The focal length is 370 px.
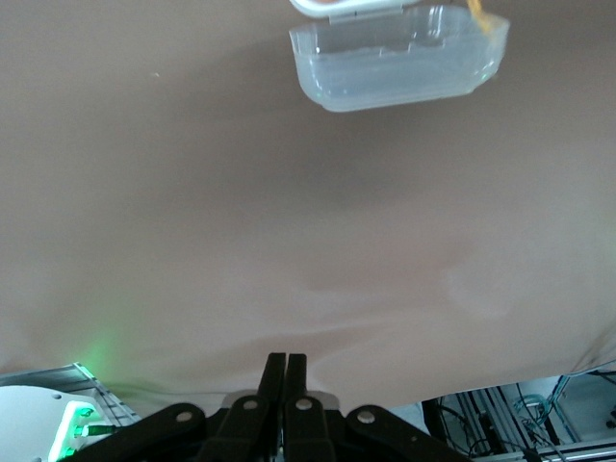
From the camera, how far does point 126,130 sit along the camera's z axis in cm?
30.8

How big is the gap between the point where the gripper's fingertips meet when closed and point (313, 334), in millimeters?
375

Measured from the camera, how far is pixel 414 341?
57.0 cm

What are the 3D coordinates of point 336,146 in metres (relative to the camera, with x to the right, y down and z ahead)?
(0.023, -0.080, 0.338)

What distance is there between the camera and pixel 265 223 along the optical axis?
388 mm

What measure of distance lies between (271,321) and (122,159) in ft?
0.915

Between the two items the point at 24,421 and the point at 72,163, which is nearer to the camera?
the point at 72,163

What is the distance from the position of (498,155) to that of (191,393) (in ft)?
1.859

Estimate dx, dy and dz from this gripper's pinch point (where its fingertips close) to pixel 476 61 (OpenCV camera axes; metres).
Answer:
(0.102, -0.158, 0.039)

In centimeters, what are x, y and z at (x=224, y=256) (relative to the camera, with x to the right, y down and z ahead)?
(-9.6, 2.4, 41.4)

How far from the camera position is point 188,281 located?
0.434 meters

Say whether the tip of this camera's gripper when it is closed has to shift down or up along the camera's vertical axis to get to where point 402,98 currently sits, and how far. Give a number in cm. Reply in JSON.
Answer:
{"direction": "up", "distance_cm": 13.9}

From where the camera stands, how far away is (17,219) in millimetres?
355

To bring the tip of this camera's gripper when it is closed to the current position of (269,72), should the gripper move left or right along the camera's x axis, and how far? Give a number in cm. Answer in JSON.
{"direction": "left", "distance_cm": 2.2}

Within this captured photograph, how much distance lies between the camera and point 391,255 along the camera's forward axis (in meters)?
0.439

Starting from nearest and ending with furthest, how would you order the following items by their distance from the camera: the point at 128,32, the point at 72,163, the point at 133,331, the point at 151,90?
the point at 128,32, the point at 151,90, the point at 72,163, the point at 133,331

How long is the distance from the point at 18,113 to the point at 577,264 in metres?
0.622

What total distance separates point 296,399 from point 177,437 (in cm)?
3.7

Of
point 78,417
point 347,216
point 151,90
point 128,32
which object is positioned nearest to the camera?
point 128,32

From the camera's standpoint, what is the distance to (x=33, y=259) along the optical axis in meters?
0.389

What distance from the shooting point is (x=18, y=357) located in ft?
1.648

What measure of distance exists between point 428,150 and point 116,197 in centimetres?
29.7

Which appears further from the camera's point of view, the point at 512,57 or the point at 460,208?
the point at 460,208

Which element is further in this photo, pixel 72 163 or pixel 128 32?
pixel 72 163

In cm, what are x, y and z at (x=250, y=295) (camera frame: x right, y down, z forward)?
(-7.5, 7.5, 46.3)

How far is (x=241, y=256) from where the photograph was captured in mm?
417

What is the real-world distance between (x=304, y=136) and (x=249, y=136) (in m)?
0.048
